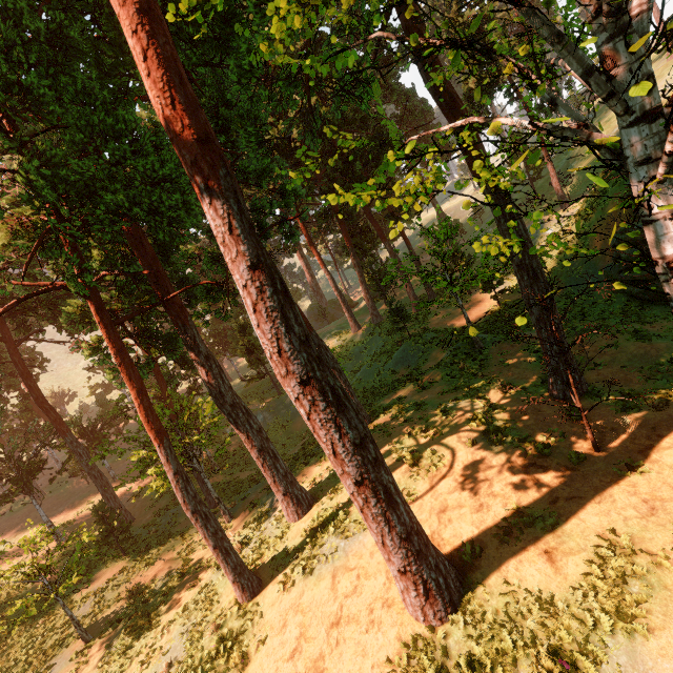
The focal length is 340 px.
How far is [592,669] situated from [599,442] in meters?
6.33

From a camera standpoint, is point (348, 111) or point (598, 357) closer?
point (598, 357)

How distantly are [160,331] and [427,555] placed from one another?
11175mm

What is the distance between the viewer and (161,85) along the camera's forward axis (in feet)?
20.3

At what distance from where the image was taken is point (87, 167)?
818 cm

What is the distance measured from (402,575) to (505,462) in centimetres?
552

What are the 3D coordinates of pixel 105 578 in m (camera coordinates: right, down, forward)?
(-12.49, 13.11, 18.20)

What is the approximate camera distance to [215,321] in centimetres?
5012

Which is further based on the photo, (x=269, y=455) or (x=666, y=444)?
(x=269, y=455)

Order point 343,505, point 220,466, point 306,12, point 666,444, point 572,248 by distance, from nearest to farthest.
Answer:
point 306,12 < point 572,248 < point 666,444 < point 343,505 < point 220,466

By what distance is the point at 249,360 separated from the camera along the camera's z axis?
35.0 meters

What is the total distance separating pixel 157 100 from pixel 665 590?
1313 centimetres

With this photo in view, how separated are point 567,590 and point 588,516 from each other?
204cm

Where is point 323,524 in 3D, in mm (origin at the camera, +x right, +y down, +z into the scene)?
(-487, 6955, 12469)

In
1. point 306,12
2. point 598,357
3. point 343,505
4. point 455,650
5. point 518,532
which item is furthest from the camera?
point 598,357

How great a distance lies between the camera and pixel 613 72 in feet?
15.2

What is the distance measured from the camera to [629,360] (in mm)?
12945

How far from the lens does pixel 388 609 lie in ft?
28.1

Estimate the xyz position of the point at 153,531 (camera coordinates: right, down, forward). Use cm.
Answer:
(-1142, 1214, 2094)

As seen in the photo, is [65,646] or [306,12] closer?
[306,12]

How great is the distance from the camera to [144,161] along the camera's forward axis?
7.67m

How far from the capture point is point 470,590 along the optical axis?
7949mm

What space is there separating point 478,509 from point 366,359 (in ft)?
69.0
